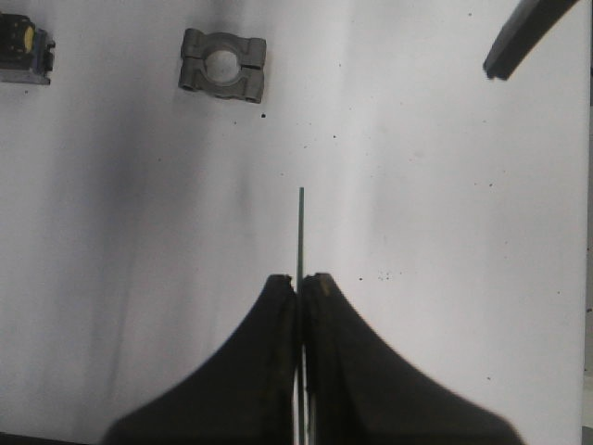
1. closer to camera: the point at (410, 69) or the point at (320, 358)?
The nearer one is the point at (320, 358).
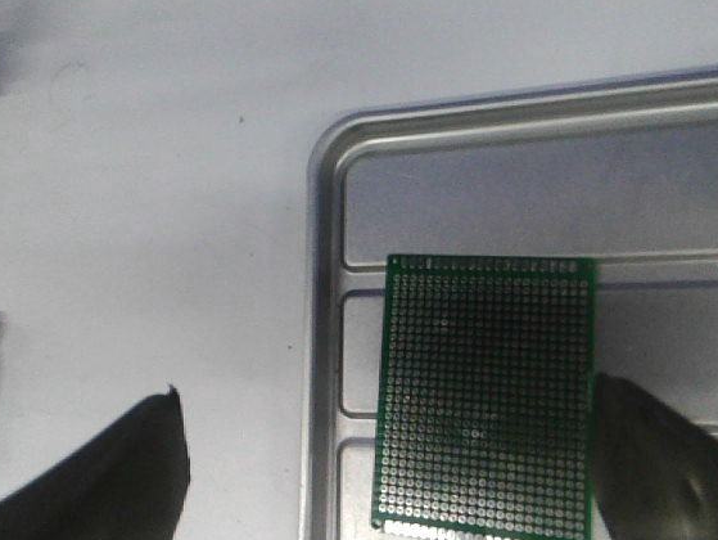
2. closer to camera: the point at (112, 464) or the point at (289, 140)?
The nearer one is the point at (112, 464).
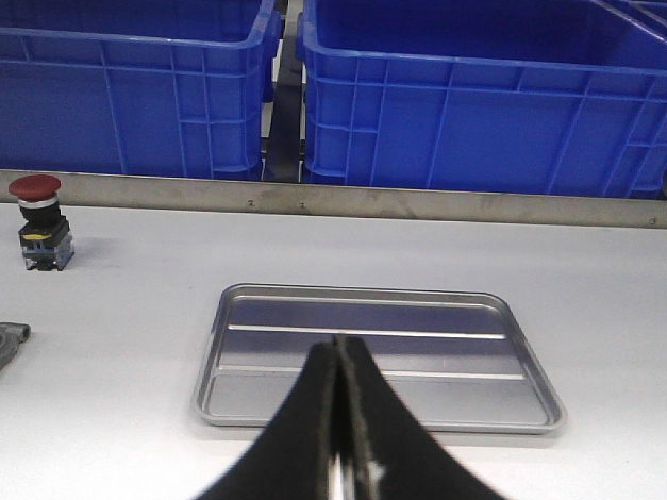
3. closer to camera: the point at (361, 360) or the point at (186, 326)?
The nearer one is the point at (361, 360).
